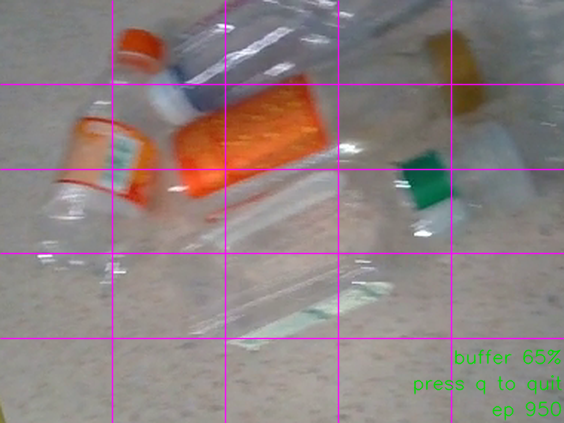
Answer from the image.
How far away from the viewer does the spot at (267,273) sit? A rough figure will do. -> Roughly 0.32 meters.
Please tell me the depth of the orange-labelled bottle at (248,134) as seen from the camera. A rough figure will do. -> The orange-labelled bottle at (248,134) sits about 0.27 meters away.
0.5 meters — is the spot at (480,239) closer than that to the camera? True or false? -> True
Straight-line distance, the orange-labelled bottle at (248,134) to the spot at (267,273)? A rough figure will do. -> Around 0.08 meters, point to point.
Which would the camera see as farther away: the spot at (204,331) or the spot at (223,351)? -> The spot at (223,351) is further away.
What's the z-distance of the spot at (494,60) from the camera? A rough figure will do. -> The depth is 0.30 meters.
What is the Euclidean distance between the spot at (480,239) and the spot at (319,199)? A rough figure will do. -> Approximately 0.08 meters.
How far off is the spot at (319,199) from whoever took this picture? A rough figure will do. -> 0.28 meters.
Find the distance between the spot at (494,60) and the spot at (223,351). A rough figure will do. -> Straight line: 0.21 meters.
